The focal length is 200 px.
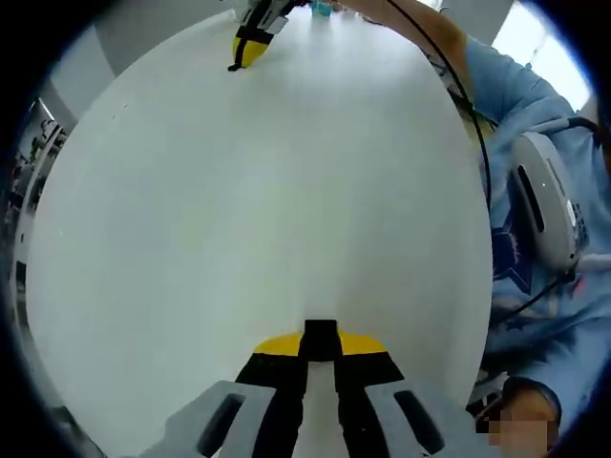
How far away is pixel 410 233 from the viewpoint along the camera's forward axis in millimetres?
143

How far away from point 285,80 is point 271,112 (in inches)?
2.84

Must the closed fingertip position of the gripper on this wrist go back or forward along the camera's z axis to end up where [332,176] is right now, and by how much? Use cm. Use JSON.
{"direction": "forward", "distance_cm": 2.8}

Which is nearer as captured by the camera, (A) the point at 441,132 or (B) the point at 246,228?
(B) the point at 246,228

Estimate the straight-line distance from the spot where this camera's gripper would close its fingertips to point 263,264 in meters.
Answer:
0.05

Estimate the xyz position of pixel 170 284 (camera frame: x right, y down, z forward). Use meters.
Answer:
(-0.110, 0.033, 0.121)

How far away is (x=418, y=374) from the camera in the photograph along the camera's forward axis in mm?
113

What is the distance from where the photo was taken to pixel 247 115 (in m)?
0.17

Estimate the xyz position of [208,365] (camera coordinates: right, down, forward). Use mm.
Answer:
(-75, 88, 107)

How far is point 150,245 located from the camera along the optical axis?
12.7 centimetres

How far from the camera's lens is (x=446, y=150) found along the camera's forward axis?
0.573 ft

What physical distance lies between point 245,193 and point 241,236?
1.34 inches

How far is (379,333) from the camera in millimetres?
122

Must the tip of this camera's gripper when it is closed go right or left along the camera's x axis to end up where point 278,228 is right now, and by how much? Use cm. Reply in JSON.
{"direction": "left", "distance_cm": 2.3}

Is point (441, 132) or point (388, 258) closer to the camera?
point (388, 258)

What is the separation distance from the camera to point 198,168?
14.9cm

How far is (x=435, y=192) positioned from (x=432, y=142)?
6.9cm

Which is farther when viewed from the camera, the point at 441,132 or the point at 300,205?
the point at 441,132

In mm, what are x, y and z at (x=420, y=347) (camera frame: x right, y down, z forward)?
(77, 79, 119)

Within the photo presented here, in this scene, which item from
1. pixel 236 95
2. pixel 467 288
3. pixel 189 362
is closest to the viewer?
pixel 189 362

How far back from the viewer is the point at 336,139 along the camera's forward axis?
0.16m

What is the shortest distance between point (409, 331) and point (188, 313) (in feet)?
0.52

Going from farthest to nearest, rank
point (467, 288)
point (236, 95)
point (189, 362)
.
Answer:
point (236, 95) > point (467, 288) > point (189, 362)

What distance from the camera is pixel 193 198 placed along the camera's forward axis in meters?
0.14

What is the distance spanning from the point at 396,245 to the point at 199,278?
0.474 ft

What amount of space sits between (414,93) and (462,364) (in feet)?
1.08

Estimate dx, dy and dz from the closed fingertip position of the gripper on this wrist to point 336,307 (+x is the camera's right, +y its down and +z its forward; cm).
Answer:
(1.6, -0.7, 0.1)
